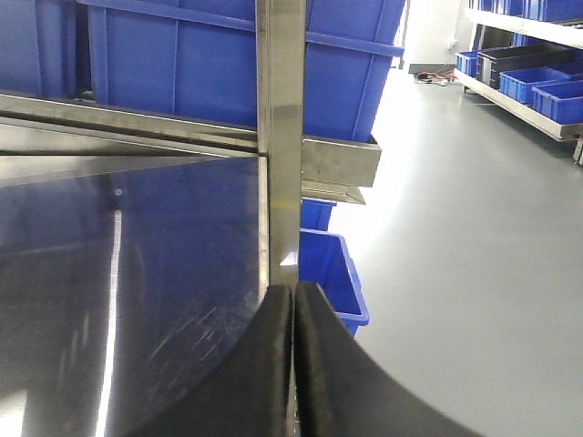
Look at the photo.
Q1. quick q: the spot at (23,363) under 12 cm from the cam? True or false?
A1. false

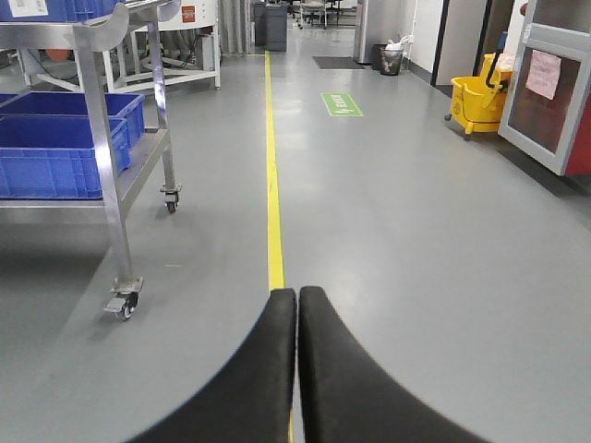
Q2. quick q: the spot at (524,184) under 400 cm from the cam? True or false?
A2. true

